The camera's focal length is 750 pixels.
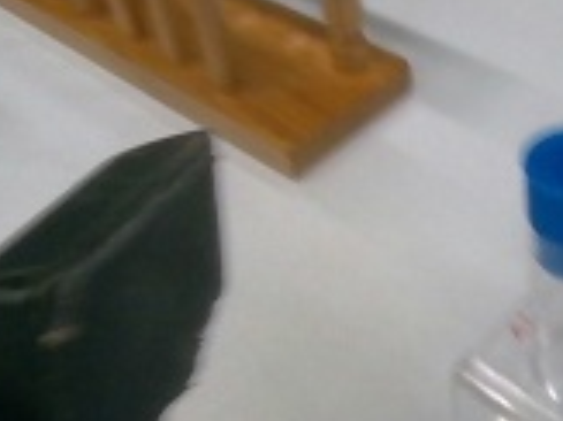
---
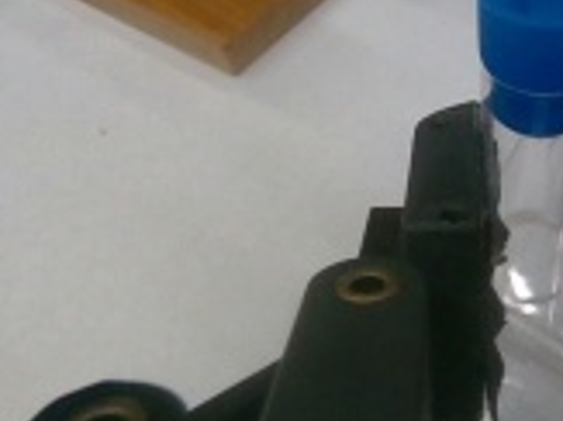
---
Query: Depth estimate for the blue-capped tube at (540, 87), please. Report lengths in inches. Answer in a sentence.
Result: From the viewpoint of this photo, the blue-capped tube at (540, 87) is 2.6 inches away.
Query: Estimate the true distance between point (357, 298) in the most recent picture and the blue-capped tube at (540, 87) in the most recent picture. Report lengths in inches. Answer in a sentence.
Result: Point (357, 298) in the most recent picture and the blue-capped tube at (540, 87) in the most recent picture are 1.0 inches apart.
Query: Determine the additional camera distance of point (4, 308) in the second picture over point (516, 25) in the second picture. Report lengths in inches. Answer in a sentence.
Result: Seen from the camera, point (4, 308) in the second picture lies further off than point (516, 25) in the second picture by about 6.3 inches.
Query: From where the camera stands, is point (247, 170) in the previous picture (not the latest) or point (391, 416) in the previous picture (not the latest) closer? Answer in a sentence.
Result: Between point (247, 170) in the previous picture (not the latest) and point (391, 416) in the previous picture (not the latest), the one closer to the camera is point (391, 416) in the previous picture (not the latest).
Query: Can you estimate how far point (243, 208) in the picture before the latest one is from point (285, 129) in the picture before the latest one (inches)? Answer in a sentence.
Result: The real-world distance between point (285, 129) in the picture before the latest one and point (243, 208) in the picture before the latest one is approximately 1.2 inches.
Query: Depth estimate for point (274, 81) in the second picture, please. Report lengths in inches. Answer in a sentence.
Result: The distance from the camera to point (274, 81) in the second picture is 9.9 inches.
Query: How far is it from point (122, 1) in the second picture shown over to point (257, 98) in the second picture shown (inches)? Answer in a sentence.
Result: The distance of point (122, 1) in the second picture shown from point (257, 98) in the second picture shown is about 2.5 inches.
